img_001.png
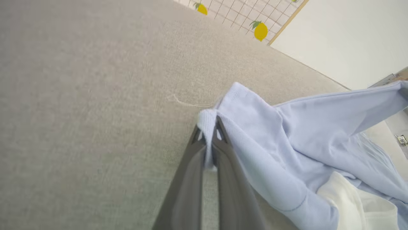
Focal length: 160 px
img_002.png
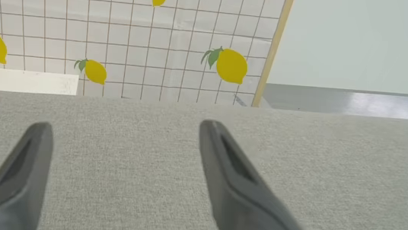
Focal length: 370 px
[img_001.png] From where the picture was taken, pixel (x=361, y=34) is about 0.95 metres away.
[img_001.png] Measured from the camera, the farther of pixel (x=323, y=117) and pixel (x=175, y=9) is pixel (x=175, y=9).
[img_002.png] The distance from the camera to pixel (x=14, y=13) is 0.75 metres.
